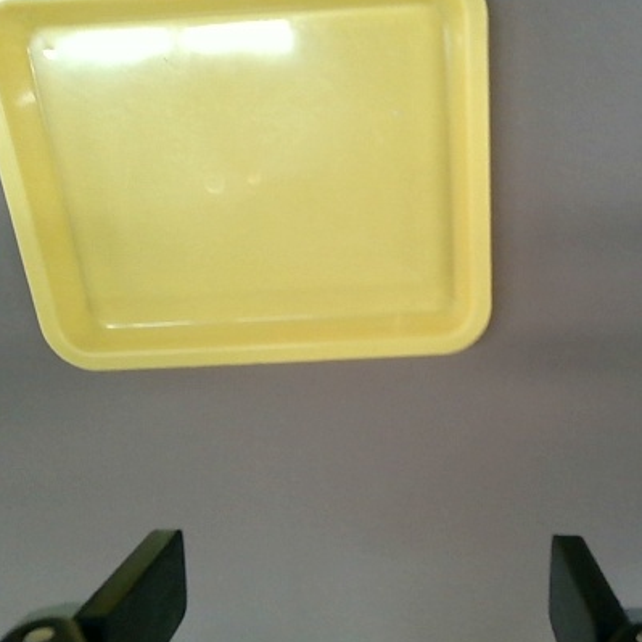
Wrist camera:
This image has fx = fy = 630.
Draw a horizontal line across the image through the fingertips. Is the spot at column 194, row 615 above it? no
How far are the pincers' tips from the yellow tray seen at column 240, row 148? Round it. 14 in
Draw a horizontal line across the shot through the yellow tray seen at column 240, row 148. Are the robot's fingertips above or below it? below
